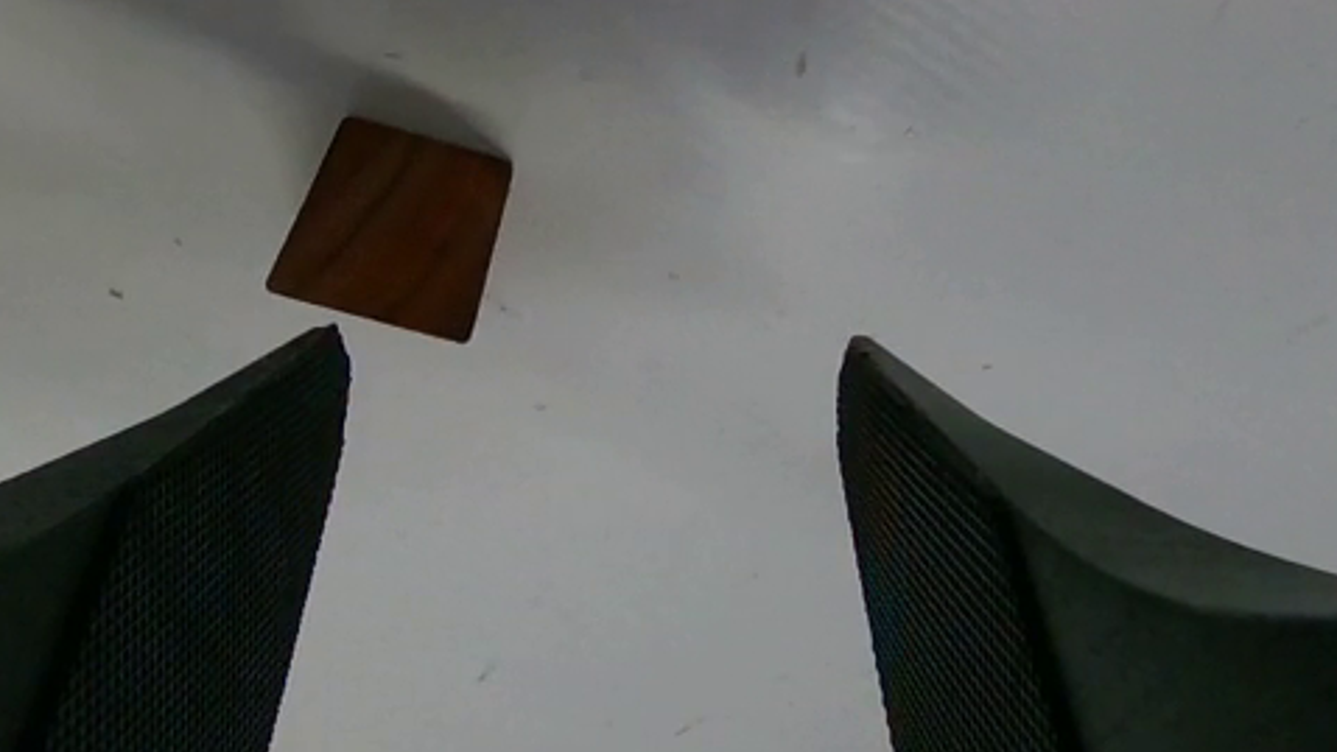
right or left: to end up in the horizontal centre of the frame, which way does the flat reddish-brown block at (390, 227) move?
right
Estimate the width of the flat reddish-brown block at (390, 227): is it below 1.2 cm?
no
